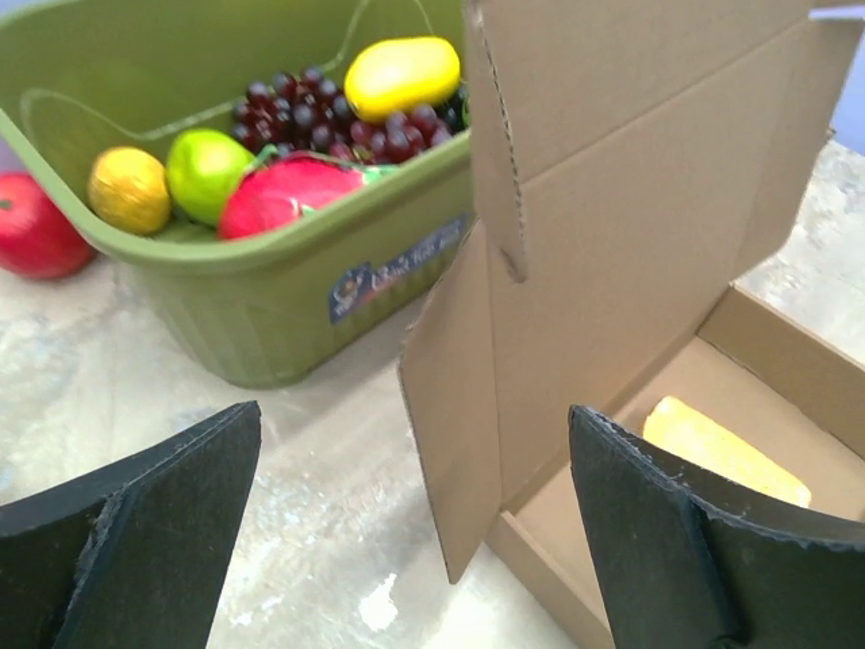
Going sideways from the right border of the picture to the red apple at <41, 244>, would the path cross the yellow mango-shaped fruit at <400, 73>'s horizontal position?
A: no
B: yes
B: yes
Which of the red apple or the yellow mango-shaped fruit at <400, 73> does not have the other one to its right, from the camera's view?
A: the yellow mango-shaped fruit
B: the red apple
A: the yellow mango-shaped fruit
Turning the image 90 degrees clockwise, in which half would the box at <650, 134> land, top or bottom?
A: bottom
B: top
A: bottom
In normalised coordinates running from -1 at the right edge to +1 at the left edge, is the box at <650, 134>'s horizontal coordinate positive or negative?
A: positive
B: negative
B: negative
